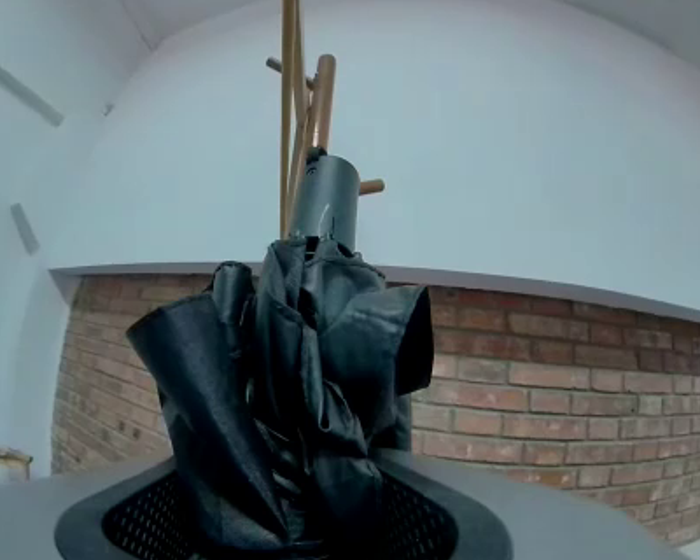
1. Ranking the umbrella at <282, 377> and pixel <156, 100> by distance from the camera, which comes out farther?
pixel <156, 100>
2. is pixel <482, 237> nearer to camera compared to pixel <90, 188>
True or false?
True.
3. For this image, is the camera closer to pixel <191, 469> or not, when compared with pixel <77, 275>? True or false?
True.
4. Checking: how far is the umbrella at <282, 377> from pixel <482, 237>? Use metres. Leave out the unit.
0.541
